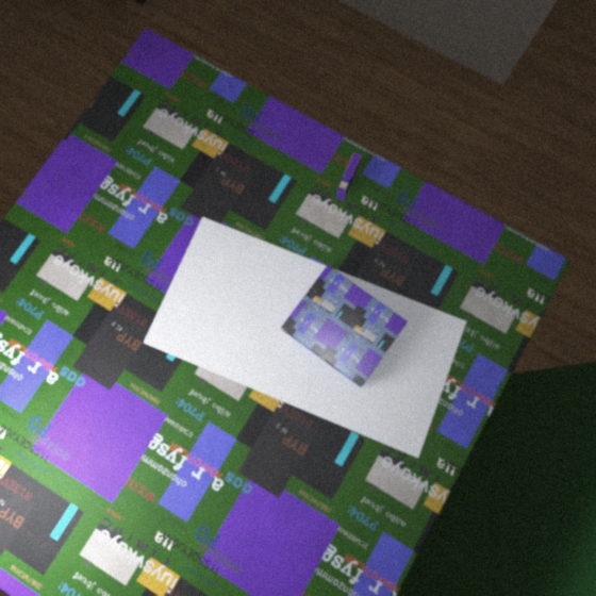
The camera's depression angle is 79 deg.
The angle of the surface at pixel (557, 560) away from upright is 0 deg.
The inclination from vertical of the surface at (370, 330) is 90 deg.
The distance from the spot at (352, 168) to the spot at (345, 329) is 242 millimeters.
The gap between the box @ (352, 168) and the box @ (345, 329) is 114 millimeters.
